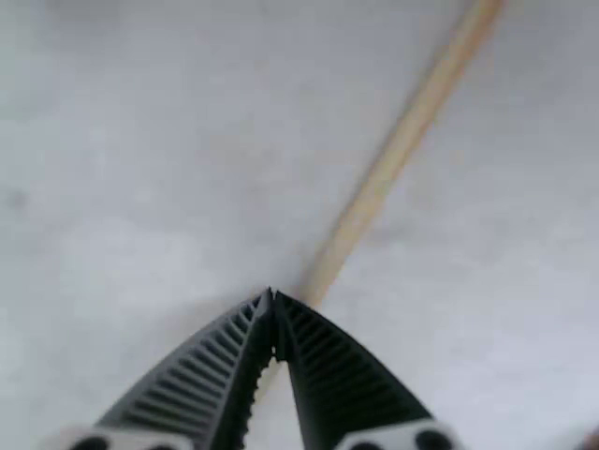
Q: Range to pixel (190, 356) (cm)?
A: 9.9
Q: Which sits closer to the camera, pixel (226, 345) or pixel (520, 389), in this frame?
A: pixel (226, 345)
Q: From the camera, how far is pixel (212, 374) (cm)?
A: 9.4
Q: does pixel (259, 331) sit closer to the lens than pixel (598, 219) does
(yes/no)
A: Yes
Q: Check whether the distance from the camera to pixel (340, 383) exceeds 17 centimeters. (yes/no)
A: No
